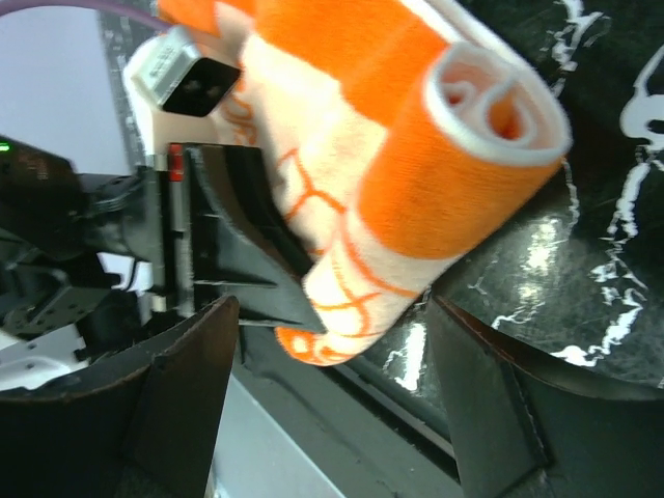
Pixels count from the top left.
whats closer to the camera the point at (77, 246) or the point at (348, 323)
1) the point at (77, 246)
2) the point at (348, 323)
2
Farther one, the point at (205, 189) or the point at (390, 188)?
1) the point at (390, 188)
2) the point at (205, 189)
2
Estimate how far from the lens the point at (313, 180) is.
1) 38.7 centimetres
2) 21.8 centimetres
2
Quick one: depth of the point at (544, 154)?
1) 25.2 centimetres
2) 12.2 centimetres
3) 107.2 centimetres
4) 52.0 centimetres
2
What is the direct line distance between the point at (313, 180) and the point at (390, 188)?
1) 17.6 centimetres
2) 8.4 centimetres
2
